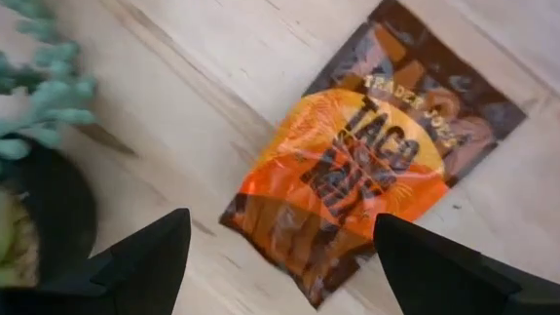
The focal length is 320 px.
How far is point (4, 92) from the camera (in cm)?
14.9
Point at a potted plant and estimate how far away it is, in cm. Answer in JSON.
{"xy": [18, 206], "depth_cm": 12.2}
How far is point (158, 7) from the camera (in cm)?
15.3
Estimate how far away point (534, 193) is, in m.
0.141
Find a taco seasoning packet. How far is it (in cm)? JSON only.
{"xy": [400, 118], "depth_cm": 13.9}
